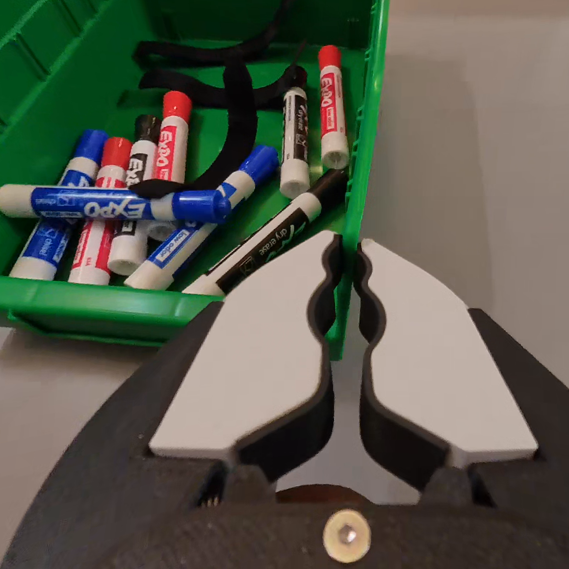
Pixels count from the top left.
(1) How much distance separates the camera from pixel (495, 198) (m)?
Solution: 0.234 m.
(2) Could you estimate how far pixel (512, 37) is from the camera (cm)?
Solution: 31.0 cm.
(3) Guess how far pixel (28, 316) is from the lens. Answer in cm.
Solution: 18.3 cm.
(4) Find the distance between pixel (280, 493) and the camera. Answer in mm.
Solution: 179 mm.
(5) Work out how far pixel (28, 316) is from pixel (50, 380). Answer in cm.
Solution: 5.7 cm.
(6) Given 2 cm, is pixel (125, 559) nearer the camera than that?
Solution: Nope.
